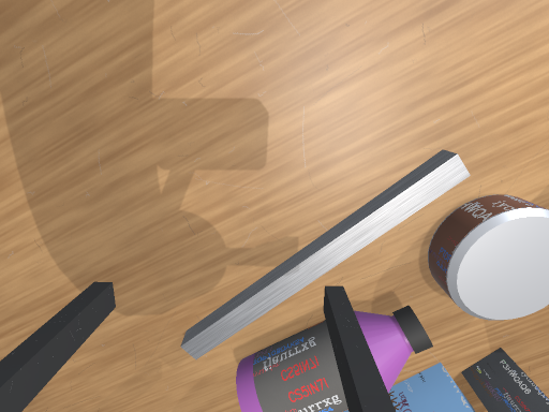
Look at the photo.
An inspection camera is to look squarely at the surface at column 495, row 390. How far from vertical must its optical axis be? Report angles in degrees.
Roughly 90°.
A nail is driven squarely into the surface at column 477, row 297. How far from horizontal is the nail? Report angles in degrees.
Roughly 90°.
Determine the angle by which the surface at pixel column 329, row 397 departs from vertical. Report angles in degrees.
Roughly 79°.
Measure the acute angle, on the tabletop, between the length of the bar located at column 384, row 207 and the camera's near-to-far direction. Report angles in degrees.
Roughly 52°.
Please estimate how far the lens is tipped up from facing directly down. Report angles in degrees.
Roughly 20°.
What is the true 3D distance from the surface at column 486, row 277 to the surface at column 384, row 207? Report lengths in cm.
Roughly 8 centimeters.
